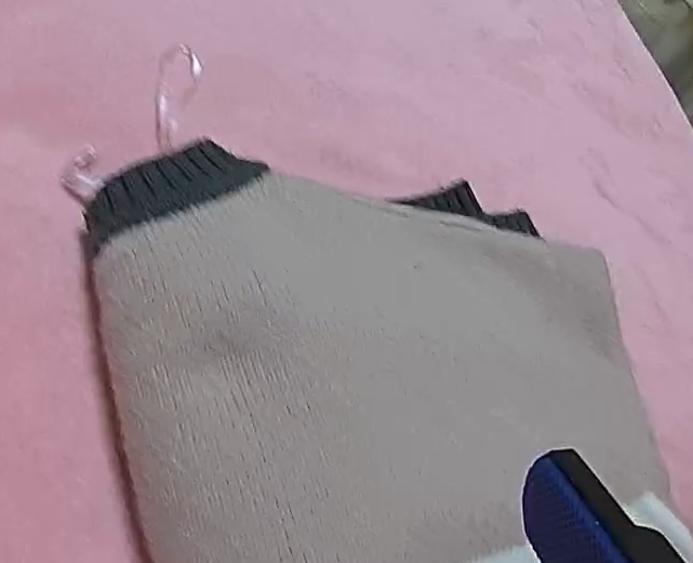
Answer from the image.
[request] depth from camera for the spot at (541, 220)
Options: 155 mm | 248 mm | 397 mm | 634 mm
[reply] 397 mm
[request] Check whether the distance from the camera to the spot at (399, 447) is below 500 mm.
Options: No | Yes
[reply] Yes
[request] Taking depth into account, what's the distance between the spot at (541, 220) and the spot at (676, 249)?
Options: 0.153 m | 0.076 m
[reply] 0.153 m
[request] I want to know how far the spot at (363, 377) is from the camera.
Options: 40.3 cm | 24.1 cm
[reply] 24.1 cm
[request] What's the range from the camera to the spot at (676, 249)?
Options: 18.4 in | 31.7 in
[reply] 18.4 in
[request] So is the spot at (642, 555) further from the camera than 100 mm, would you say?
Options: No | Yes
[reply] No
